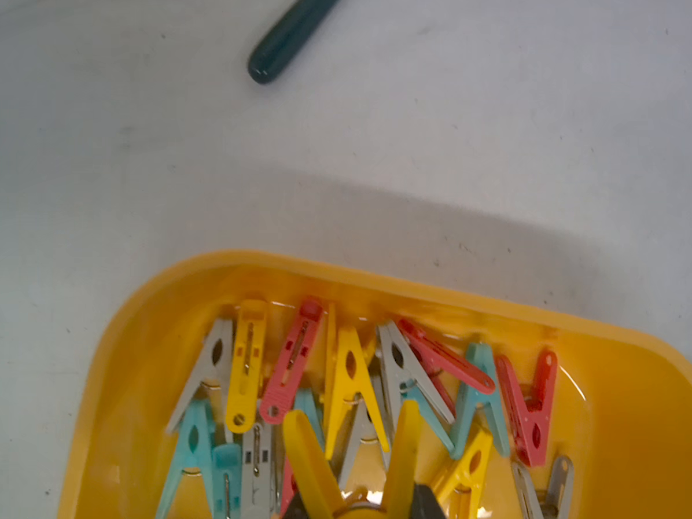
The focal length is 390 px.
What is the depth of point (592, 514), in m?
0.197
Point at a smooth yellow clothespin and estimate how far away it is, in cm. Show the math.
Pixel: (462, 479)
Endpoints: (435, 478), (482, 488)
Apparent span = √((482 - 435)² + (488 - 478)²) = 48 px
Physical span ≈ 2.3 cm
Distance from the camera = focal length × physical span / apparent span = 390 × 2.3 / 48 = 18.7 cm
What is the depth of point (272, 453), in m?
0.176
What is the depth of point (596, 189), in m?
0.219
